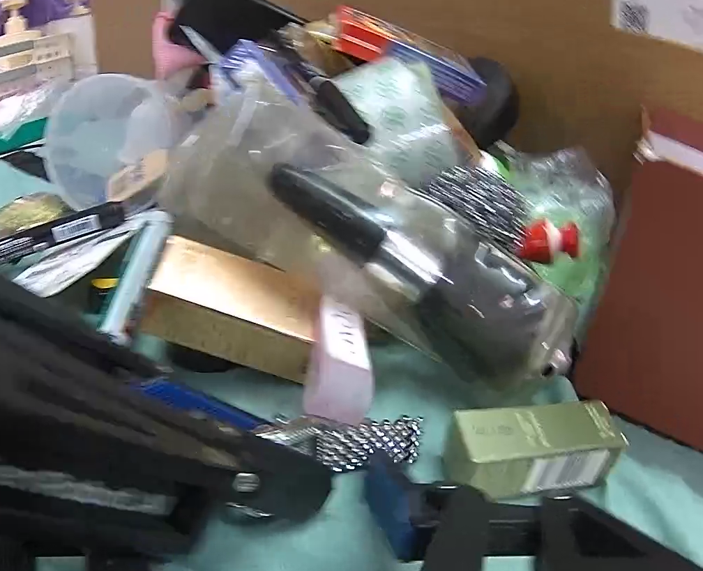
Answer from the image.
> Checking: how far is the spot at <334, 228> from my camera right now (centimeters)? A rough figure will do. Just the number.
17
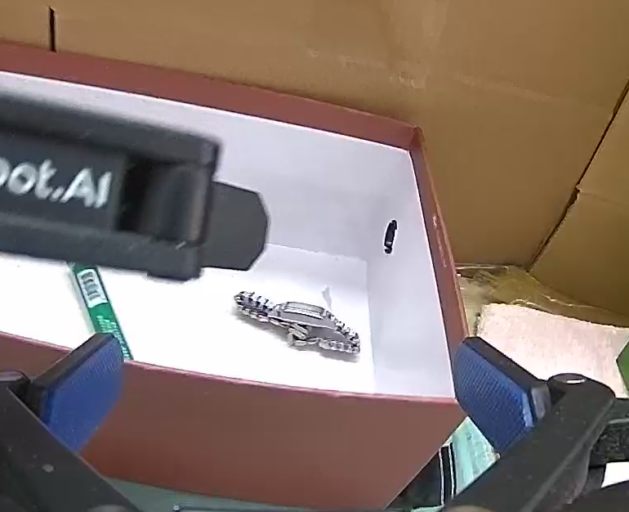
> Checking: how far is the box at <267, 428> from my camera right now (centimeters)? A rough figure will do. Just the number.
21
